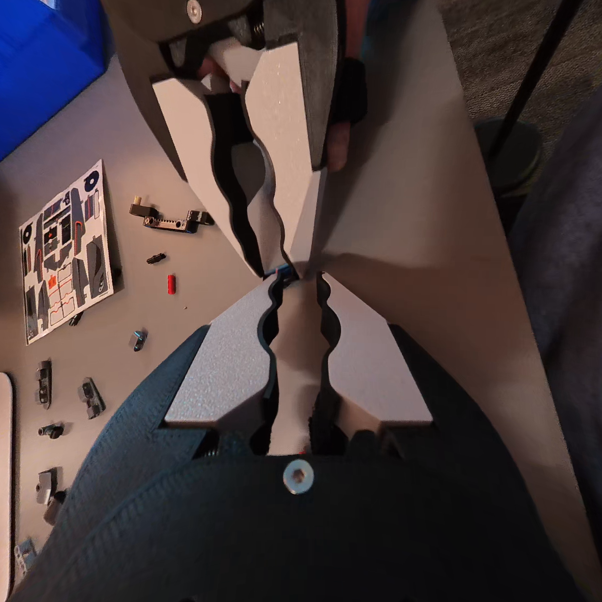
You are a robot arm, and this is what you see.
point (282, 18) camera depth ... 8.3cm
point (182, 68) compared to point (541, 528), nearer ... point (541, 528)
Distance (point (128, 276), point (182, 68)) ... 17.7cm
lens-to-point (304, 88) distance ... 9.1cm
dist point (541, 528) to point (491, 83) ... 120.9cm
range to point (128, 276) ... 22.7cm
